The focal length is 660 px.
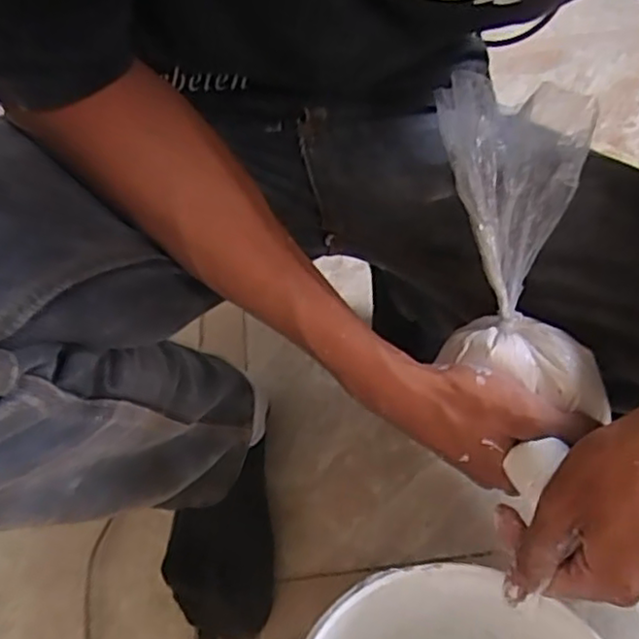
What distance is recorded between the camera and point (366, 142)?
0.46 meters

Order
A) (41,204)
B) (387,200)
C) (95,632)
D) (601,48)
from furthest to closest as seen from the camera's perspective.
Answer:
(601,48) > (95,632) > (387,200) > (41,204)

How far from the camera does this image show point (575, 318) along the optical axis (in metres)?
0.41

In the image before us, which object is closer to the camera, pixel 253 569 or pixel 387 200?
pixel 387 200

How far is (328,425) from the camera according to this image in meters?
0.64

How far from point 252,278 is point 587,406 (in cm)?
20.6

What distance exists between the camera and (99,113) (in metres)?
0.31

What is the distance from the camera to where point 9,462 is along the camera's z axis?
0.884ft

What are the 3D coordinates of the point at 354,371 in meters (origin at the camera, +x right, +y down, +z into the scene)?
(0.020, 0.029, 0.361)

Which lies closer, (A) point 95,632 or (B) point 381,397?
(B) point 381,397

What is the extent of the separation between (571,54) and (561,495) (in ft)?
2.92

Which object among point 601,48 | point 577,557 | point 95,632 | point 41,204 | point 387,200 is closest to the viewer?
point 41,204

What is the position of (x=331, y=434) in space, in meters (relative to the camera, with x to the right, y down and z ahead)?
(0.012, 0.112, 0.637)

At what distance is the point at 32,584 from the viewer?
22.01 inches

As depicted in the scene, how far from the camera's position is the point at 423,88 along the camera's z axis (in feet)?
1.53

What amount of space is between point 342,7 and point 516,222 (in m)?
0.16

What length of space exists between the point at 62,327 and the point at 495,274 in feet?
0.83

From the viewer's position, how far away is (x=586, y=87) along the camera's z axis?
38.87 inches

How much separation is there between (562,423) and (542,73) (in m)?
0.81

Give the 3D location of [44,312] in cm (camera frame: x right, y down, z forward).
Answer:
(-10.9, -0.3, 26.0)

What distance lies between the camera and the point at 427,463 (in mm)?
605

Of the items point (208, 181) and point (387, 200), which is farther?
point (387, 200)

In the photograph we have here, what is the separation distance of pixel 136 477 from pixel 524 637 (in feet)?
0.85
